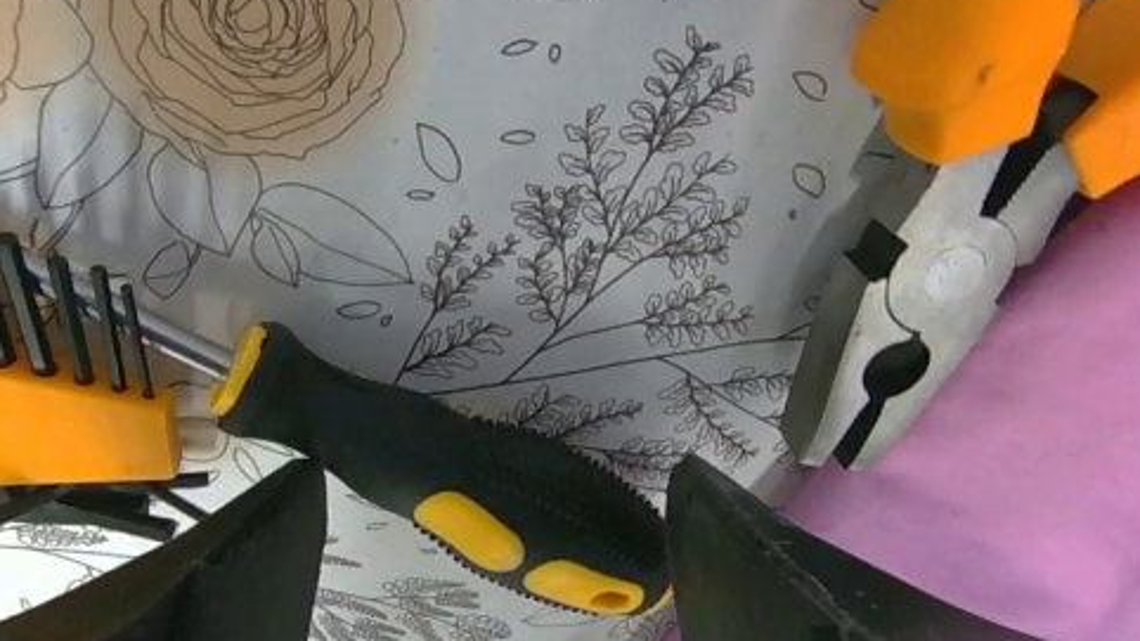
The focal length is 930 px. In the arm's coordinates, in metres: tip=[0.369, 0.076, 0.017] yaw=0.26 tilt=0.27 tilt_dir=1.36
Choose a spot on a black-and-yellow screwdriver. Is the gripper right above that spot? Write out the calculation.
Black-and-yellow screwdriver: pixel (540, 519)
Going straight down, the gripper lands at: (493, 469)
Error right in the image ≈ 0.006 m
Error up in the image ≈ -0.001 m
Image right, in the arm's axes = (cos(yaw), sin(yaw)) = (cos(0.26), sin(0.26)) = (0.966, 0.257)
Image up, in the arm's axes = (-sin(yaw), cos(yaw)) = (-0.257, 0.966)
Move = error right × image right + error up × image up = 0.006 × (0.966, 0.257) + (-0.001) × (-0.257, 0.966) = (0.006, 0.001) m
New position = tip + move = (0.369, 0.076) + (0.006, 0.001) = (0.375, 0.077) m
Distance to move = √(0.006² + 0.001²) = 0.006 m
Lined up (within 0.02 m)? 0.006 < 0.02, so yes
